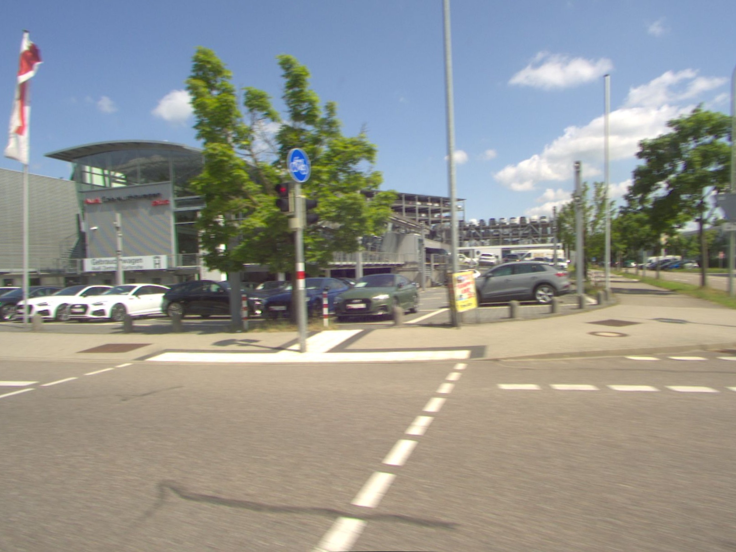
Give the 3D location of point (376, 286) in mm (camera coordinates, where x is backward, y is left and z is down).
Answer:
(-14065, -280, 324)

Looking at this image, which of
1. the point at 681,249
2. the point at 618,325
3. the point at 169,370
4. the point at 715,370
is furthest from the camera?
the point at 681,249

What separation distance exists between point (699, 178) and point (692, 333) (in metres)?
12.1

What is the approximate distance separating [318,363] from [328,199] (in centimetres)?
428

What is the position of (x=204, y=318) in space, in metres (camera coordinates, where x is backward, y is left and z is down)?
(-17.78, 6.38, 1.58)

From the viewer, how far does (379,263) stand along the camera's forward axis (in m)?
42.8

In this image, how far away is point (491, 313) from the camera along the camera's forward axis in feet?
46.3

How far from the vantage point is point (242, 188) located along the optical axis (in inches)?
422

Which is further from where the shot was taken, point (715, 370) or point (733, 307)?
point (733, 307)

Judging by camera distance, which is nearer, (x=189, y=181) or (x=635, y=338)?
(x=635, y=338)

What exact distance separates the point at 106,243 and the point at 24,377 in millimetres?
34284

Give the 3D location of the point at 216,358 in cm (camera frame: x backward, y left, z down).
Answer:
(-849, 283, 149)

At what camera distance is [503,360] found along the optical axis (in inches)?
297

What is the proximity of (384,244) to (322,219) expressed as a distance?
3780 centimetres

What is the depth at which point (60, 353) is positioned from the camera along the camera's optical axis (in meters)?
9.78

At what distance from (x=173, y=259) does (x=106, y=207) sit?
7697 millimetres

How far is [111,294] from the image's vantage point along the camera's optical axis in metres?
17.4

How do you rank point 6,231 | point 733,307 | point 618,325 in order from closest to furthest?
1. point 618,325
2. point 733,307
3. point 6,231

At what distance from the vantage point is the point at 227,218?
13771 mm

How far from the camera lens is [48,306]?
56.5ft

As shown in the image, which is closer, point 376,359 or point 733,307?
point 376,359

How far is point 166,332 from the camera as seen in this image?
39.2ft

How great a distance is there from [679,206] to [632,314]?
10.9 m
